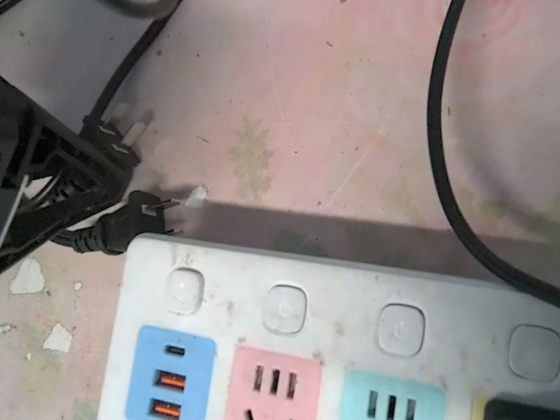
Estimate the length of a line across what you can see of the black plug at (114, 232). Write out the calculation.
True size ≈ 4.6 cm
Edge pixels: (80, 252), (169, 200)
Size in pixels = √((169 − 80)² + (252 − 200)²) = 103 px
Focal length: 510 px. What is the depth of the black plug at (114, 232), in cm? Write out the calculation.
Distance = focal length × true size / size in pixels = 510 × 4.6 / 103 = 22.8 cm
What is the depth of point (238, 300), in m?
0.189
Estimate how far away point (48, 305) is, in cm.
25.1
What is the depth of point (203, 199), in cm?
23.4
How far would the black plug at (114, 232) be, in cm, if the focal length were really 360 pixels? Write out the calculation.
Distance = focal length × true size / size in pixels = 360 × 4.6 / 103 = 16.1 cm
